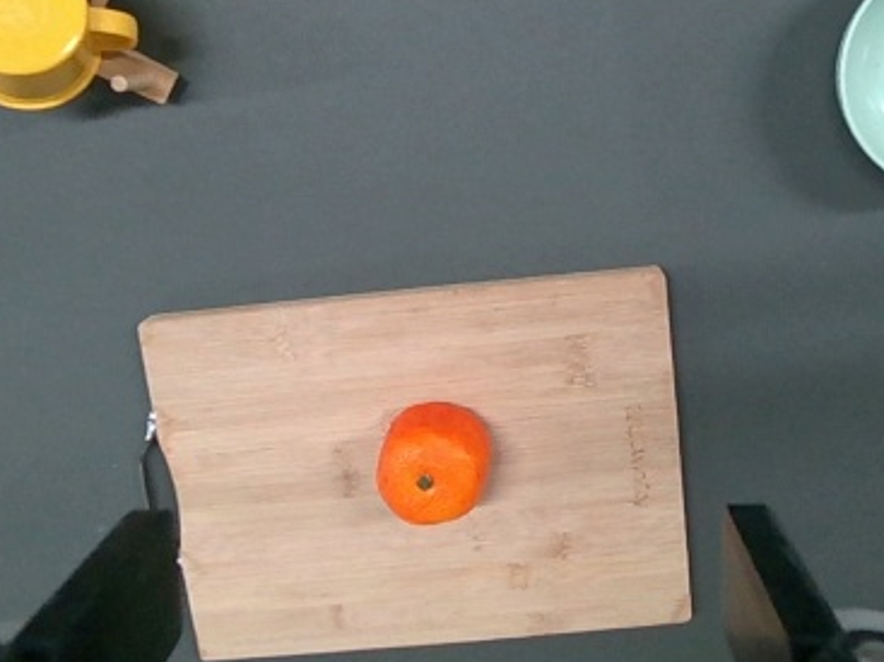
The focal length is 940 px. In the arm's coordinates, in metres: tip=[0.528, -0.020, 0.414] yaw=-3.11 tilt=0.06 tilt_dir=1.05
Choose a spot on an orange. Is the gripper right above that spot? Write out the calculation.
Orange: at (434, 463)
Spot straight below the gripper: (519, 219)
Offset right in the picture ≈ -0.050 m
Offset up in the picture ≈ -0.131 m
Picture right, in the arm's axes = (cos(yaw), sin(yaw)) = (cos(-3.11), sin(-3.11)) = (-1.000, -0.032)
Picture up, in the arm's axes = (-sin(yaw), cos(yaw)) = (0.032, -1.000)
Move = offset right * picture right + offset up * picture up = -0.050 * (-1.000, -0.032) + (-0.131) * (0.032, -1.000) = (0.046, 0.133) m
New position = tip + move = (0.528, -0.020) + (0.046, 0.133) = (0.574, 0.113) m
Length of the move = sqrt(0.046^2 + 0.133^2) = 0.141 m
Lined up (within 0.02 m)? 0.141 >= 0.02, so no
